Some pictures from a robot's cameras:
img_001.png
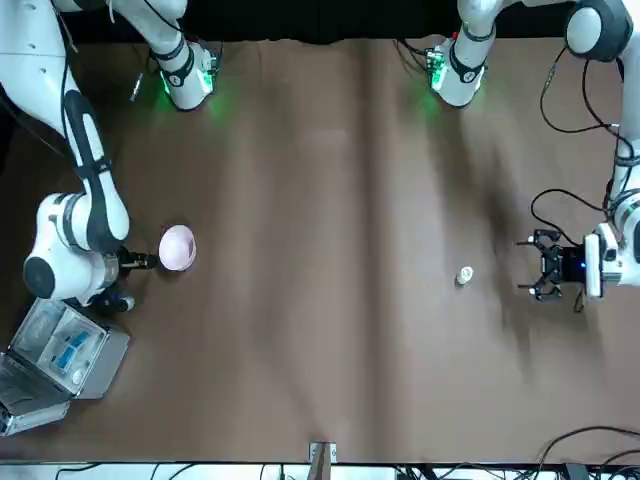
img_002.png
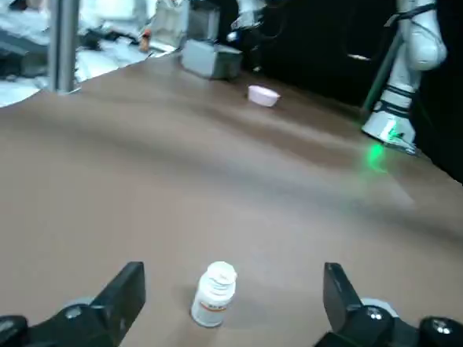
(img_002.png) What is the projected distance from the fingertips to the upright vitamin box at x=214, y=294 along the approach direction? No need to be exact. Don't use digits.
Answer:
ten centimetres
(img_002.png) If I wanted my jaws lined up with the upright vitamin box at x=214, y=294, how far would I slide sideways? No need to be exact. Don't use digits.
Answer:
left: three centimetres
